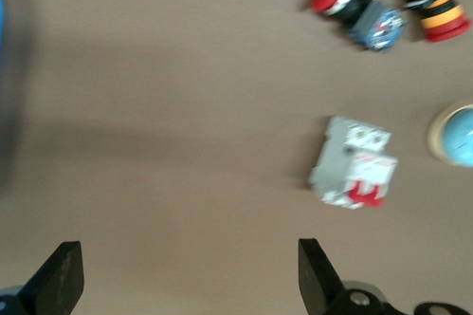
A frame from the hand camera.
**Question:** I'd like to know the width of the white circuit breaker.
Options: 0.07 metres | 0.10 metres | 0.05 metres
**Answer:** 0.07 metres

